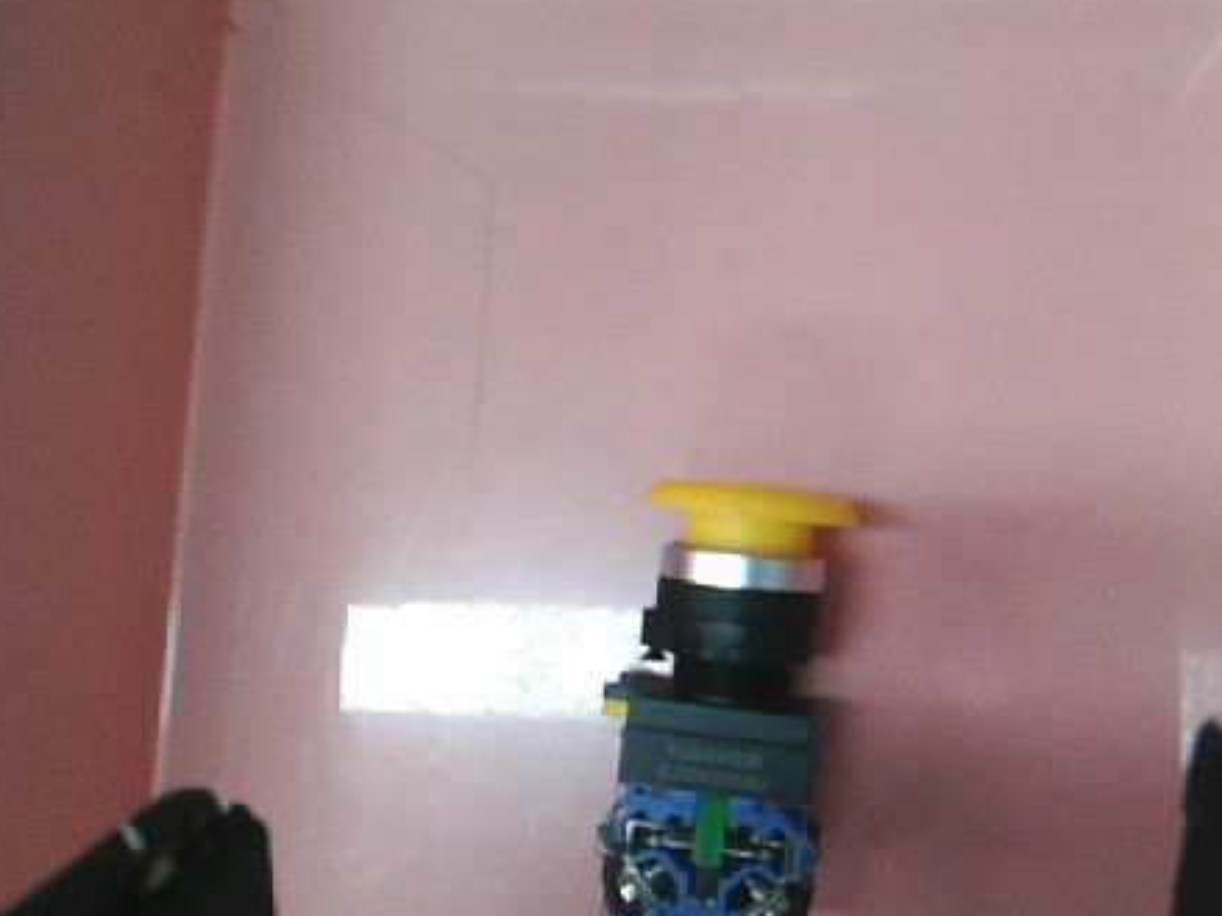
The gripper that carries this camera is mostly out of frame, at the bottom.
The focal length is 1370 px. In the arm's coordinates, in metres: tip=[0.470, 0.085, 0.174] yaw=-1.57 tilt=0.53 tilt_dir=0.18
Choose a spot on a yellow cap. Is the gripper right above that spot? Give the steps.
Yellow cap: at (730, 516)
Spot straight below the gripper: (788, 807)
Offset right in the picture ≈ -0.008 m
Offset up in the picture ≈ 0.048 m
Picture right, in the arm's axes = (cos(yaw), sin(yaw)) = (cos(-1.57), sin(-1.57)) = (0.001, -1.000)
Picture up, in the arm's axes = (-sin(yaw), cos(yaw)) = (1.000, 0.001)
Move = offset right * picture right + offset up * picture up = -0.008 * (0.001, -1.000) + 0.048 * (1.000, 0.001) = (0.048, 0.008) m
Goal = tip + move = (0.470, 0.085) + (0.048, 0.008) = (0.518, 0.093) m
Length of the move = sqrt(0.048^2 + 0.008^2) = 0.049 m
Lined up (within 0.02 m)? 0.049 >= 0.02, so no
